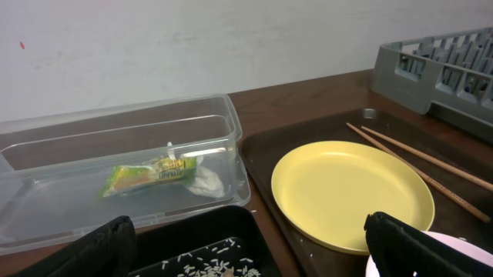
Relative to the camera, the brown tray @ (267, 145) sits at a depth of 418 millimetres.
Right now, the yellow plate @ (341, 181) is 274 millimetres from the gripper tips.
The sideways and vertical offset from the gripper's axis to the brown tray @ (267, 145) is 32 millimetres to the right and 122 millimetres down.
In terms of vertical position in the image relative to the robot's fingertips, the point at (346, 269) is further down.
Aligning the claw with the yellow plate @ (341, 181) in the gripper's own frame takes 126 millimetres to the right and 127 millimetres down.
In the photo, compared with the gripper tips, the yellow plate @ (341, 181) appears higher.
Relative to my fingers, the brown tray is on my right.
